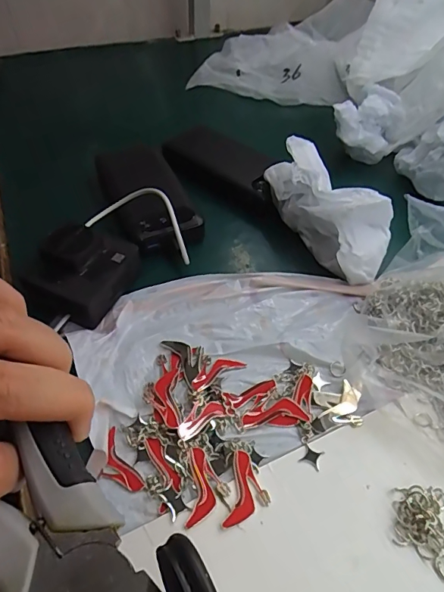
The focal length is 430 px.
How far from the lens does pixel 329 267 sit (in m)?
0.39

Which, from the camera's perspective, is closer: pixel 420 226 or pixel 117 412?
pixel 117 412

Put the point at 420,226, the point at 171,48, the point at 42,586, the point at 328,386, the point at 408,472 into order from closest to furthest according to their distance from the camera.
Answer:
the point at 42,586 < the point at 408,472 < the point at 328,386 < the point at 420,226 < the point at 171,48

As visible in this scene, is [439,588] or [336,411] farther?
[336,411]

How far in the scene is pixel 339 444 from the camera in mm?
291

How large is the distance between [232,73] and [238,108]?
0.06m

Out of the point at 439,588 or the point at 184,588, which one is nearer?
the point at 184,588

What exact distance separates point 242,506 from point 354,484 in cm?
7.5

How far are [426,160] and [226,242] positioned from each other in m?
0.22

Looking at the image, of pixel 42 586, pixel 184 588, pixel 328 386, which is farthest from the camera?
pixel 328 386

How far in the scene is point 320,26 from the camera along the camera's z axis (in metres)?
0.76

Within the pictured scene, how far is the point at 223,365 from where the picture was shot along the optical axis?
329 mm

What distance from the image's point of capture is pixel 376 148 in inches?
19.30

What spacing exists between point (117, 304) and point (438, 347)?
10.27 inches

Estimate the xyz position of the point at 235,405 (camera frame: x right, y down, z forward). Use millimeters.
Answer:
(10, 79, 308)

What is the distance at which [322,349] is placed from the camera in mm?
339

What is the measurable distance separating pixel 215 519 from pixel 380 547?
0.325 ft

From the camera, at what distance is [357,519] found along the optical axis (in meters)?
0.26

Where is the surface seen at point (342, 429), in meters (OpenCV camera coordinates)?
(0.084, 0.093, 0.297)

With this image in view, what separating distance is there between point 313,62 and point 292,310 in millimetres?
437

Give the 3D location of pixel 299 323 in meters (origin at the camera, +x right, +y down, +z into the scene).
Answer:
(0.065, 0.023, 0.356)

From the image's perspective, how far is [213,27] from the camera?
0.77 metres

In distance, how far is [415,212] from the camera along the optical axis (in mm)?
387
